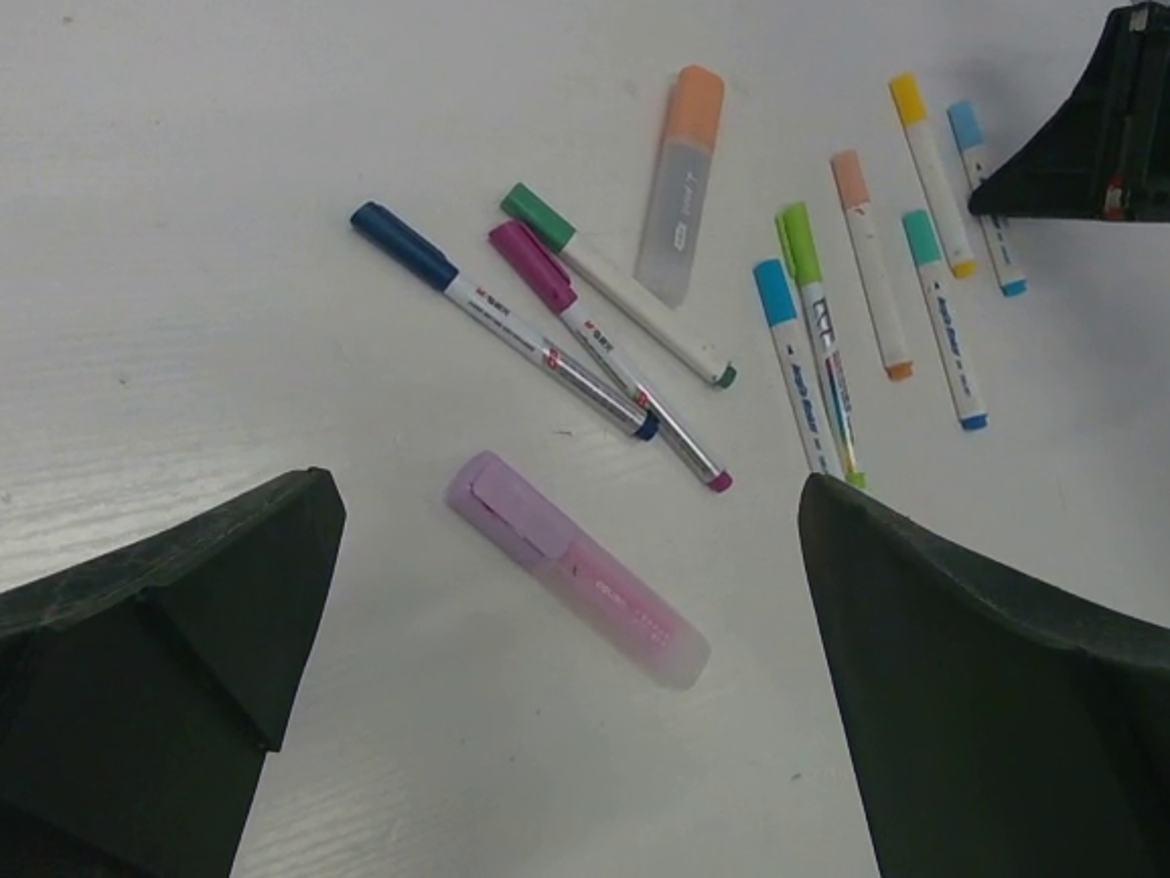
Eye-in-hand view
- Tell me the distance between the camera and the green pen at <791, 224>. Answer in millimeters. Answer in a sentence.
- I'd say 383mm.
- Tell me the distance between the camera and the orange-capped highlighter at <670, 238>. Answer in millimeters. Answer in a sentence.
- I'd say 338mm.
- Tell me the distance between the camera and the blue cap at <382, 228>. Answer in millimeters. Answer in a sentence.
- I'd say 284mm.
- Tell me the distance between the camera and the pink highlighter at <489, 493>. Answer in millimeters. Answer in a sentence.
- I'd say 272mm.
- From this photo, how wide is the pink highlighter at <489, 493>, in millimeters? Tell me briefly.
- Roughly 23mm.
